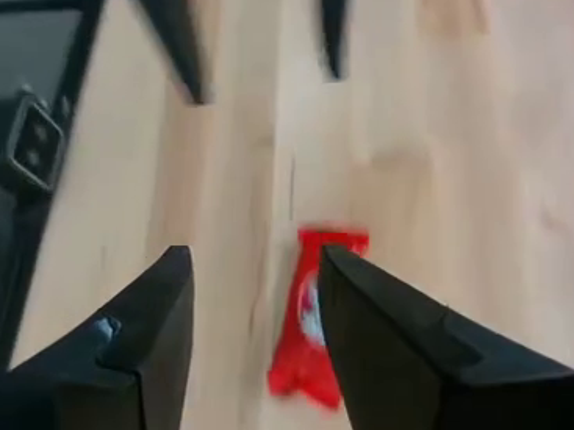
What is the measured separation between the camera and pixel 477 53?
327mm

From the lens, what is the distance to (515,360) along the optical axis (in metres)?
0.066

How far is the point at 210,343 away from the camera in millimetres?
267

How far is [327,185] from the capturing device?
0.299 metres

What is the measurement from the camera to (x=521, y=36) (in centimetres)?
33.0

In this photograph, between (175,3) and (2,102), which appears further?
(2,102)

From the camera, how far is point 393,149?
30.5cm

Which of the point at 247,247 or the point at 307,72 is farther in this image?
the point at 307,72

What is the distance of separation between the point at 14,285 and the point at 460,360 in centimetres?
28.9

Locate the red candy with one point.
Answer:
(310, 332)

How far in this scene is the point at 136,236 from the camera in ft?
0.970

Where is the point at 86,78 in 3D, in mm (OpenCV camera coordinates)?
(-145, -99, 350)

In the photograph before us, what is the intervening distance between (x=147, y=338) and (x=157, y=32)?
124mm

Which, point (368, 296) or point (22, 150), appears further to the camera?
point (22, 150)

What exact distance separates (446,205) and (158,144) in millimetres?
175

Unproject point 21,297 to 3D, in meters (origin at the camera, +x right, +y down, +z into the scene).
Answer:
(-0.156, 0.049, 0.285)

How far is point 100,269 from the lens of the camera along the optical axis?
28.9cm

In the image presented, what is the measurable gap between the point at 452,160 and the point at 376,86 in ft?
0.218
